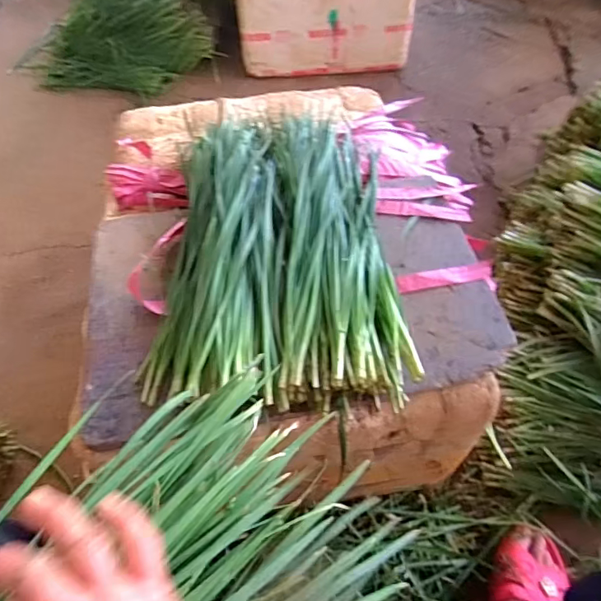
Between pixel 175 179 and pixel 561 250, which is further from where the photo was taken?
pixel 561 250

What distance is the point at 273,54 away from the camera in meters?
1.222

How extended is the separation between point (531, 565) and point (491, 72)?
116.1 cm

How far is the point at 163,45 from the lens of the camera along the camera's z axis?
48.69 inches

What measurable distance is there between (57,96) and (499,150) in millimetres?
1117

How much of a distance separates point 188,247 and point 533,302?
1.574 feet

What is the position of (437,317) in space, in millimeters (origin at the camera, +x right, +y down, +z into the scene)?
(143, 18, 502)

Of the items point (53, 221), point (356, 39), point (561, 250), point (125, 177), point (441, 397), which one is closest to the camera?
point (441, 397)

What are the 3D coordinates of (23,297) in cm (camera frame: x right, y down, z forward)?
(-52.3, -0.5, 90.9)

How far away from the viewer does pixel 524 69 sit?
130.6cm

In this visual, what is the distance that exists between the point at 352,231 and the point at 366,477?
310 millimetres

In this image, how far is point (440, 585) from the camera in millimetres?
618

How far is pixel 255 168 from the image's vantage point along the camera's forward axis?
57.3 centimetres

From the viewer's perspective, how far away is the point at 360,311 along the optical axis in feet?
1.444

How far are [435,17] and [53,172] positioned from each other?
3.709ft

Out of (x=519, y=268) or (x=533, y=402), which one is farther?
(x=519, y=268)

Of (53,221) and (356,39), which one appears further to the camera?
(356,39)

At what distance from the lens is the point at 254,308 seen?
460mm

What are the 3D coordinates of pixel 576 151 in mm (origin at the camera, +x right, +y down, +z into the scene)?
(472, -255, 822)

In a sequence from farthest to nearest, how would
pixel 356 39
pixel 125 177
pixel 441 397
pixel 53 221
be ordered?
pixel 356 39
pixel 53 221
pixel 125 177
pixel 441 397

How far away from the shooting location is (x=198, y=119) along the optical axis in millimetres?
735

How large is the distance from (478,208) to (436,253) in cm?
60.9

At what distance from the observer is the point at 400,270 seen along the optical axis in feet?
1.761
